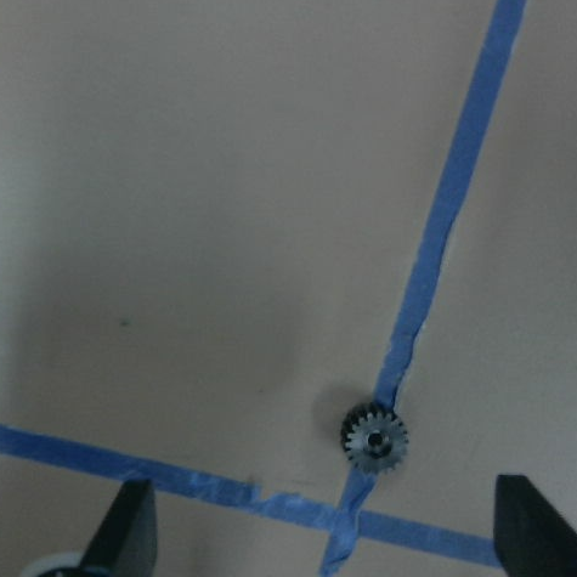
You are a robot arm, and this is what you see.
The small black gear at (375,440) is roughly 2.2 cm across.
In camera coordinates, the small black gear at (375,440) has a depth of 18.9 cm.
